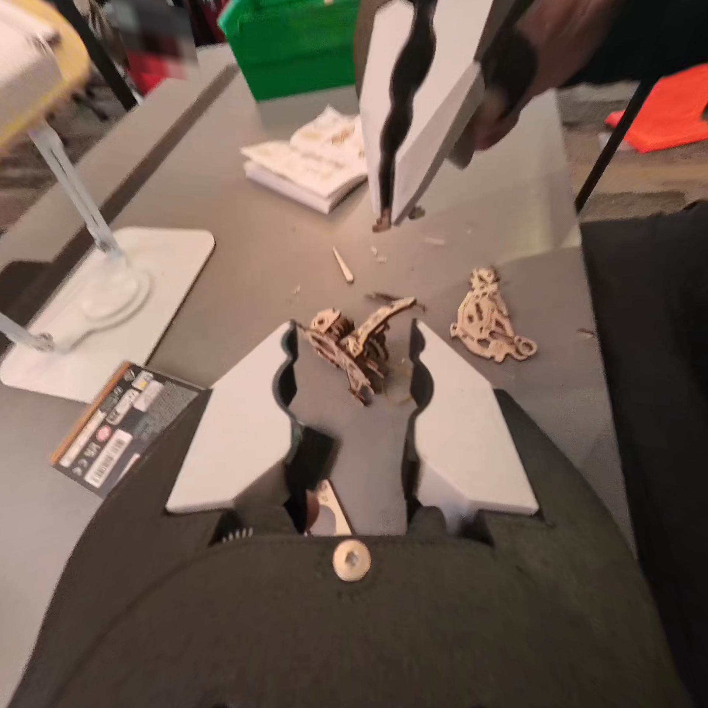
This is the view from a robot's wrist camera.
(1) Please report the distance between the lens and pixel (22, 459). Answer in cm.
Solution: ~25.8 centimetres
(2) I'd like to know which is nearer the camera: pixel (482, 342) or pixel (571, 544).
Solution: pixel (571, 544)
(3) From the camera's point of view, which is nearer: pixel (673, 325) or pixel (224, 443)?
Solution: pixel (224, 443)
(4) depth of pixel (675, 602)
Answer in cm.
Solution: ~16.0 centimetres
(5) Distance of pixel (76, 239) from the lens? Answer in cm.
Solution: ~40.8 centimetres
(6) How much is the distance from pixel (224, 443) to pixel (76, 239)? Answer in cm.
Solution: ~51.4 centimetres
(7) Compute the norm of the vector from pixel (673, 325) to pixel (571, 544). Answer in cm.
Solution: ~27.1 centimetres
